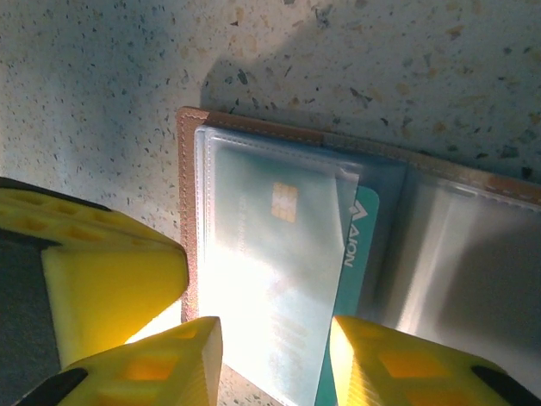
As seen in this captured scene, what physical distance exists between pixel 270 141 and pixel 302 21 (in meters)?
0.034

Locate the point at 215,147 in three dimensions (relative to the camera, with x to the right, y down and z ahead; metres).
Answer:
(-0.018, -0.018, 0.114)

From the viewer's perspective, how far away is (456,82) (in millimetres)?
76

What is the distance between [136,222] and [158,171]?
0.139 feet

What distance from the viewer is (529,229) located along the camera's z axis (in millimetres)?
74

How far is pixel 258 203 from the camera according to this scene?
0.349ft

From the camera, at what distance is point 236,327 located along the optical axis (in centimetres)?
13.0

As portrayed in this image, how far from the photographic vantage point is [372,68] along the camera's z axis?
0.086 metres

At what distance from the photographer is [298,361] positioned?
11.3 cm

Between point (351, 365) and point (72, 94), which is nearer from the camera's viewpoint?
point (351, 365)

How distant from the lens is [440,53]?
0.077 meters

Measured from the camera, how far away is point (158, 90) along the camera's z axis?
0.442 feet

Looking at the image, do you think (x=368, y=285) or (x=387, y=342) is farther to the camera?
(x=368, y=285)

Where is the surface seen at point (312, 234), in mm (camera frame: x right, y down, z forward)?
(12, 9, 96)

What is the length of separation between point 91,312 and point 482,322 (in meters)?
0.097

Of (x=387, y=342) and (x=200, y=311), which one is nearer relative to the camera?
(x=387, y=342)

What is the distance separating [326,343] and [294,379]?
0.96 inches

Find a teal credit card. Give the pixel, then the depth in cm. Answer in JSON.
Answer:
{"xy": [278, 256], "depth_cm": 10.7}
